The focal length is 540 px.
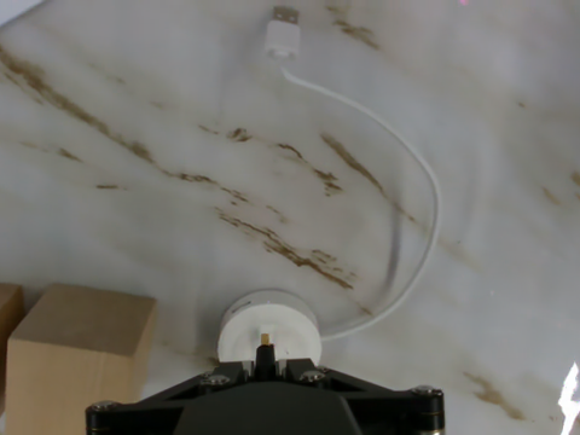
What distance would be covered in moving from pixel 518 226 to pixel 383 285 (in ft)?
0.268

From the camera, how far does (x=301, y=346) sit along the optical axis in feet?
1.009

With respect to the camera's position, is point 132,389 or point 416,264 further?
point 416,264

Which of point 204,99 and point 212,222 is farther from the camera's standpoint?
point 212,222

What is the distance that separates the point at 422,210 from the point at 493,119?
60 mm

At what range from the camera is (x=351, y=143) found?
0.290 m

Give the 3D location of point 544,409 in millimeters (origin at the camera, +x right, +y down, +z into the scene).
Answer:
(163, 123, 356)

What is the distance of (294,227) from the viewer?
305mm

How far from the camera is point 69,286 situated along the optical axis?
30.7 centimetres

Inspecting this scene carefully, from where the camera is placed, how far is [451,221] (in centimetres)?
30.8

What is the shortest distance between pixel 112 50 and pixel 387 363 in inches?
9.34

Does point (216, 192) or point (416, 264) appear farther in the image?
point (416, 264)

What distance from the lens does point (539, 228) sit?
312mm

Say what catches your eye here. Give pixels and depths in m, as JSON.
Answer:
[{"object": "docking station", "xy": [267, 328], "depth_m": 0.303}]

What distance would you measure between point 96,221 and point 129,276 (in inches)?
1.45

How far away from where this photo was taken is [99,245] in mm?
303

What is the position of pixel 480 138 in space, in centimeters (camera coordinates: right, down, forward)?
(10.0, -4.2, 29.2)

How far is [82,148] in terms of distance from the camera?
283mm
